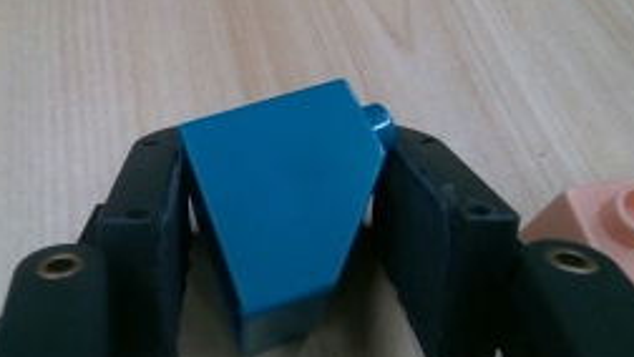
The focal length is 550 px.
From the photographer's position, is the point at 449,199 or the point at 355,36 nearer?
the point at 449,199

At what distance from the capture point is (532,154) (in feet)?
0.417

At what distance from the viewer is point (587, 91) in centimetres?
13.7

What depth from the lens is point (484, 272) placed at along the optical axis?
7.3 cm

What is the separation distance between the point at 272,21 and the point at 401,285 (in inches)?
3.08

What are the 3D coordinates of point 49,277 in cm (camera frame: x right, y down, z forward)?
(-3.1, 1.2, 6.1)

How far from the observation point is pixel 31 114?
119mm

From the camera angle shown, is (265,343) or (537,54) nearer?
(265,343)

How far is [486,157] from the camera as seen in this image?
126 mm

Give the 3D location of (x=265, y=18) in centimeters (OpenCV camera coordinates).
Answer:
(-1.3, -4.1, 13.8)

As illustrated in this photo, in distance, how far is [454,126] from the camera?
129 mm

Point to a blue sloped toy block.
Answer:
(285, 207)

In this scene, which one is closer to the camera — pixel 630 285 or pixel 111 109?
pixel 630 285

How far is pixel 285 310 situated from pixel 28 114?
8.7 centimetres

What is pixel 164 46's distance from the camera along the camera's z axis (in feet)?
0.431

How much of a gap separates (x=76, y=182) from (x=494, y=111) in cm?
9.5

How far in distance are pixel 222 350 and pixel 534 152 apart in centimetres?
7.9

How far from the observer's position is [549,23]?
147 mm
